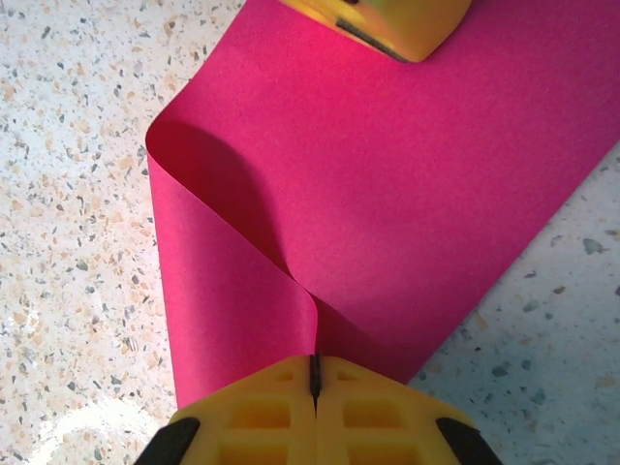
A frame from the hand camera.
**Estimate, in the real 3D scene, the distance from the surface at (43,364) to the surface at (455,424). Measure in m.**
approximately 0.132 m

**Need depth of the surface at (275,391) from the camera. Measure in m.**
approximately 0.072 m

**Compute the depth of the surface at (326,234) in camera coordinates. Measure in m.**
approximately 0.098 m

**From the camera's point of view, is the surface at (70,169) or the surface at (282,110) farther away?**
the surface at (70,169)

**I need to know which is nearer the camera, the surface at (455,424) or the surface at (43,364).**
the surface at (455,424)

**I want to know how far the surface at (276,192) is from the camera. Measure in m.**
approximately 0.102 m

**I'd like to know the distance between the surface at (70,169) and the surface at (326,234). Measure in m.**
approximately 0.088 m

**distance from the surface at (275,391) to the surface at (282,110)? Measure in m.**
approximately 0.069 m

